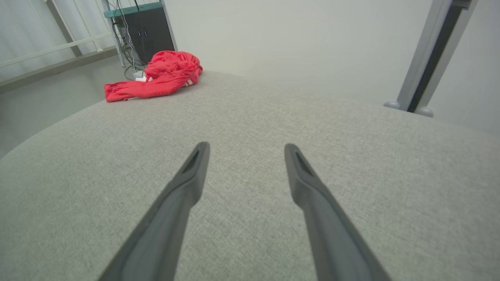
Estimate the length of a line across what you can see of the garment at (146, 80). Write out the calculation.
Actual span ~ 22.4 cm
Edge pixels: (105, 98), (198, 59)
Span in the image = sqrt((198 - 105)**2 + (98 - 59)**2) = 101 px
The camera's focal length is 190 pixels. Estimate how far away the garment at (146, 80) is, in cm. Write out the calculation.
Distance = focal length * actual span / span in the image = 190 * 22.4 / 101 = 42.1 cm
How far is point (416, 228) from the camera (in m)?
0.14
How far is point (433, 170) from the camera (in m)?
0.18
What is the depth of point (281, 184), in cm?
17.9
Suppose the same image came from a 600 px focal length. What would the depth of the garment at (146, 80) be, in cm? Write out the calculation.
Distance = focal length * actual span / span in the image = 600 * 22.4 / 101 = 133.1 cm
